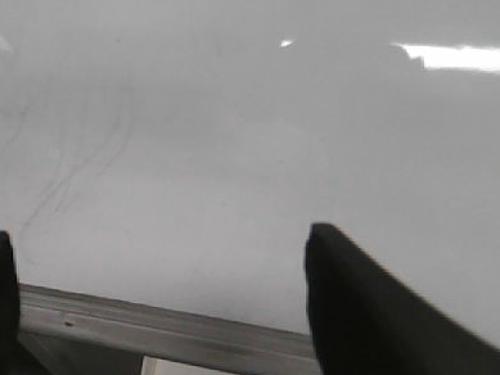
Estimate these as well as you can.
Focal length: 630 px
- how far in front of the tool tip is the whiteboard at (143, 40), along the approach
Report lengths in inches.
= 5
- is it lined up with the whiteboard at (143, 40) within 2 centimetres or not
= yes
